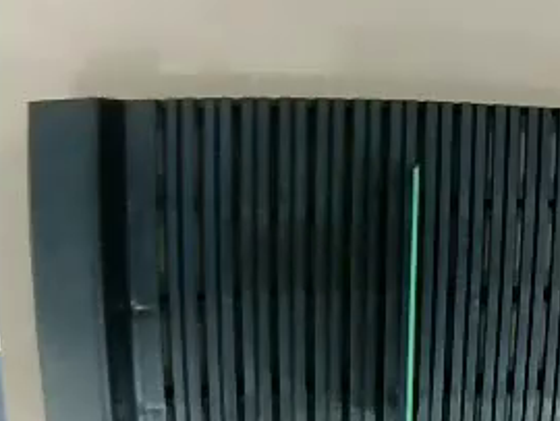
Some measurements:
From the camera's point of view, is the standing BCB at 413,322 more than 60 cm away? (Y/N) N
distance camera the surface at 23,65 ~32.4 cm
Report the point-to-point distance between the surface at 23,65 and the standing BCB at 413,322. ~21.3 cm
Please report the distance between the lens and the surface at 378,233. ~32.1 cm
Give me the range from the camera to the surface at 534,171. ~32.2 cm
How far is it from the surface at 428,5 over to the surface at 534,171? ~9.1 cm
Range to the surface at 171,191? ~31.1 cm
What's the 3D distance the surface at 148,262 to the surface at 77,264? ~3.5 cm
